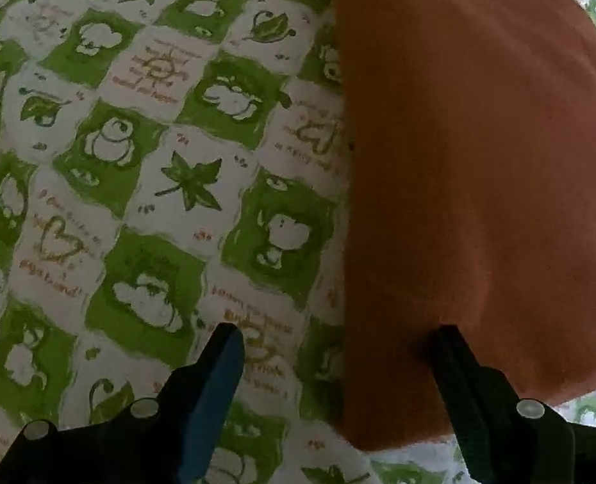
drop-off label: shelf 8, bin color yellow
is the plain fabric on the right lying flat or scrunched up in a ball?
it's lying mostly flat.
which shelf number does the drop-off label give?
shelf 8
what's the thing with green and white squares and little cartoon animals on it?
a printed sheet or bedspread
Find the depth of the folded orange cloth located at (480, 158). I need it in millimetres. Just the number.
135
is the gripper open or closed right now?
the gripper is open, with its two fingers spread apart.
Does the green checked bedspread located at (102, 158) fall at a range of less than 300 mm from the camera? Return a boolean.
true
